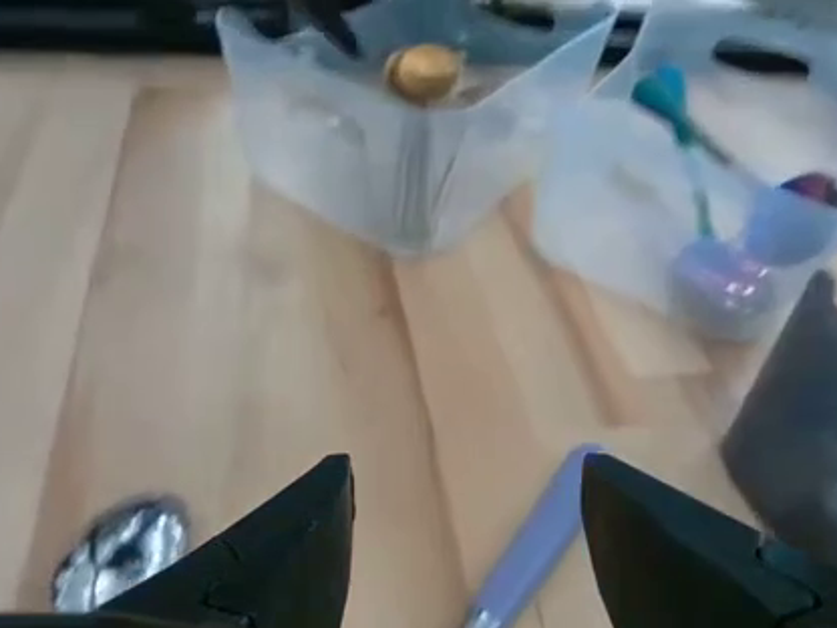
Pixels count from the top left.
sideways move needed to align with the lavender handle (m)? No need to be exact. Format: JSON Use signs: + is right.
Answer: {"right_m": 0.01}
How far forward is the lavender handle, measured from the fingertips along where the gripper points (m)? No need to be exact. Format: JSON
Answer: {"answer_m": 0.06}
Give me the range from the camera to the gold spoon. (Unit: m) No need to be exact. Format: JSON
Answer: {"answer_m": 0.40}
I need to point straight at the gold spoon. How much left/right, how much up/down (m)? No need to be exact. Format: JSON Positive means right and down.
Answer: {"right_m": -0.01, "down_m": -0.08}
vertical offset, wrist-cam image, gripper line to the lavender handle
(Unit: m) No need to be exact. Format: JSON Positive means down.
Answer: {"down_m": 0.09}
